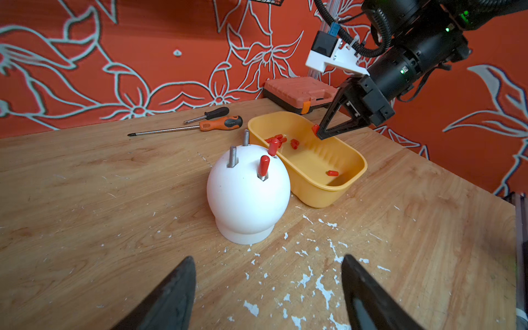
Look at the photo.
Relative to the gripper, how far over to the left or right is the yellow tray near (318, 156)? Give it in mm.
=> 126 mm to the right
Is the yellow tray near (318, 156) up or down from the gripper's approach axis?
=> Down
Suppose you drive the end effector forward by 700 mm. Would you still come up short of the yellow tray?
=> No
